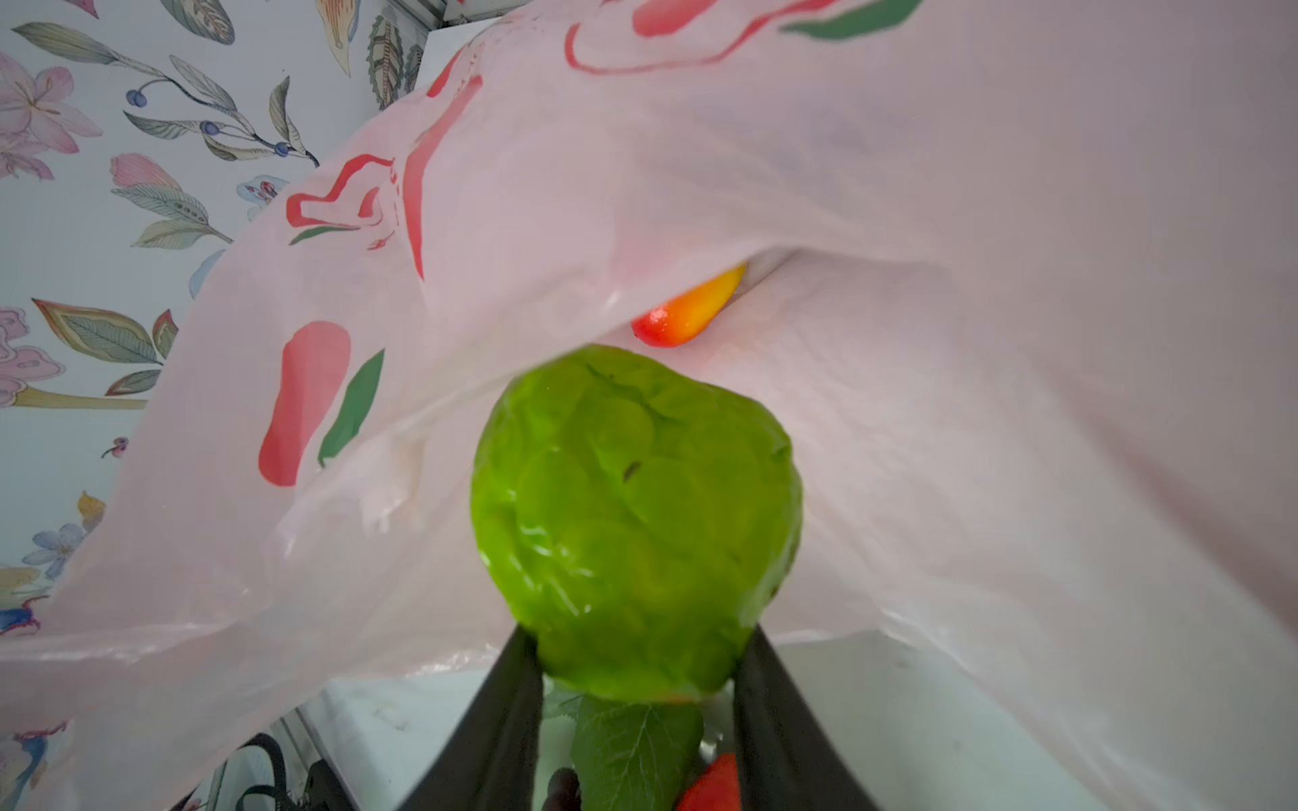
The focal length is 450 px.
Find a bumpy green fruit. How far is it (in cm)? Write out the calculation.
Position in the image: (636, 519)
Edges: (474, 468), (777, 590)
Span in pixels = √((777 − 474)² + (590 − 468)²) = 327 px
Actual span ≈ 5.7 cm
Distance = focal length × actual span ÷ span in pixels = 450 × 5.7 ÷ 327 = 7.8 cm
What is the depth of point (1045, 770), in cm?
18.2
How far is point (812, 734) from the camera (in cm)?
6.3
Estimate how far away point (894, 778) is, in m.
0.207
